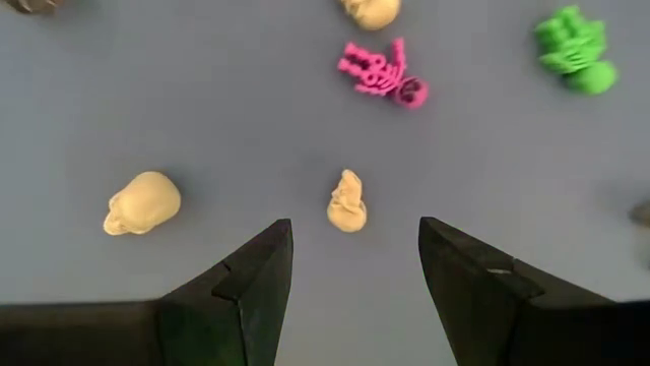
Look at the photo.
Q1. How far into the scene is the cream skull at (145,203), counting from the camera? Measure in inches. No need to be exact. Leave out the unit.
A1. 5

